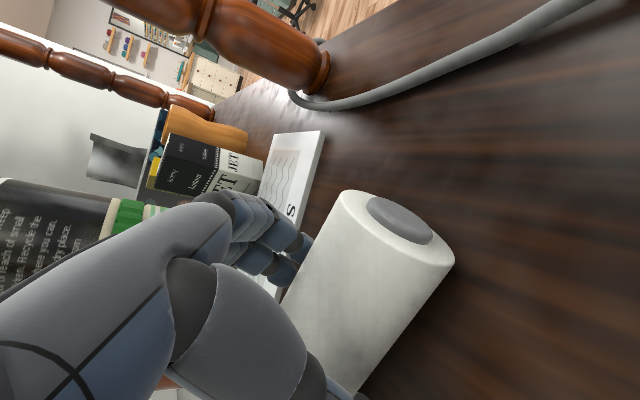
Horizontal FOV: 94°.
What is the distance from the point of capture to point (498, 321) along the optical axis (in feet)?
0.35

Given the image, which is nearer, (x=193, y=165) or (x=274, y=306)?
(x=274, y=306)

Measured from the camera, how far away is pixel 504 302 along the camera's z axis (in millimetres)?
106

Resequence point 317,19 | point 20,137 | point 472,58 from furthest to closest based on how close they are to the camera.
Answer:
1. point 317,19
2. point 20,137
3. point 472,58

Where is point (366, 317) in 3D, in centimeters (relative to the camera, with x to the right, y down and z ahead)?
(1.7, 4.2, 10.7)

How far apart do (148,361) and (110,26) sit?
18.697ft

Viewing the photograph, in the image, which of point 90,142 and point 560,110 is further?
point 90,142

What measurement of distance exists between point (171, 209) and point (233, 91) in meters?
5.00

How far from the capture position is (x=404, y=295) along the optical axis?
0.10m

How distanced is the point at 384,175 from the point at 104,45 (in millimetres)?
5431

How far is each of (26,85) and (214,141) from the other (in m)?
0.66

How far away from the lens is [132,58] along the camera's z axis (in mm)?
4428

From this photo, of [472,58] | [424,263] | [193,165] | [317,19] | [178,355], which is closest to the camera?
[178,355]

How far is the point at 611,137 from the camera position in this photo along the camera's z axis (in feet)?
0.30

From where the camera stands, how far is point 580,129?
0.10 meters

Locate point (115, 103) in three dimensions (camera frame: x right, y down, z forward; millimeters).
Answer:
(-544, -257, 795)

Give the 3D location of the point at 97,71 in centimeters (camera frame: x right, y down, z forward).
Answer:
(-41.9, -24.2, 56.3)

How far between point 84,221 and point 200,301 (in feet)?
0.92

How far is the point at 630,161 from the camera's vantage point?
87mm

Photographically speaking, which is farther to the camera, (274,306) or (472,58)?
(472,58)

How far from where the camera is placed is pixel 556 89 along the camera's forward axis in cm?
10.7

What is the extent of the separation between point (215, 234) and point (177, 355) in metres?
0.04

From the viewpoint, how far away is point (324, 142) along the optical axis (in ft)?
0.78
